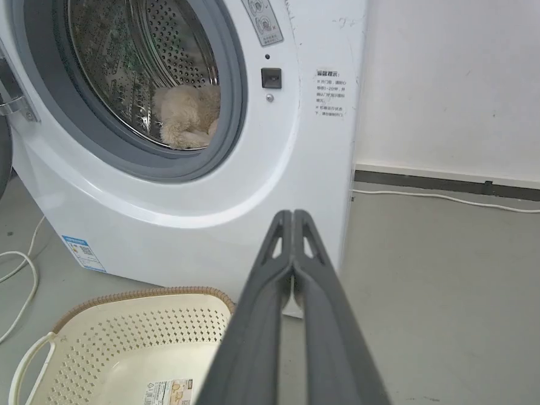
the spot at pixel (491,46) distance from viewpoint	68.9cm
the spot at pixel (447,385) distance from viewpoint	50.8cm
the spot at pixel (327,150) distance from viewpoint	36.9cm
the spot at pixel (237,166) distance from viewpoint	45.1cm
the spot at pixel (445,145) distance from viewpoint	84.6cm
